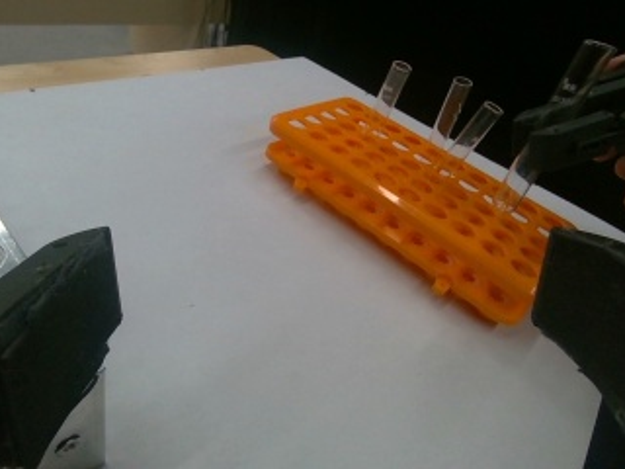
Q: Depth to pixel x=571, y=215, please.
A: About 46.7 cm
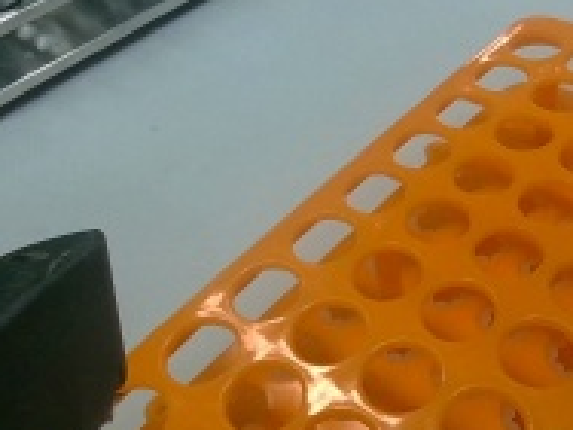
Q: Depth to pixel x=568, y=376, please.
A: About 13.8 cm
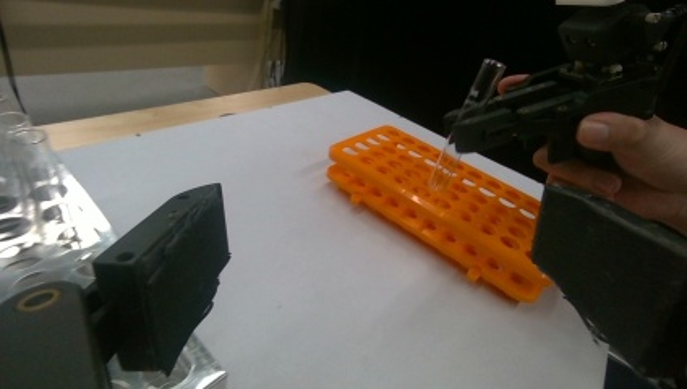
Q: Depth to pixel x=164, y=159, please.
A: About 38.0 cm
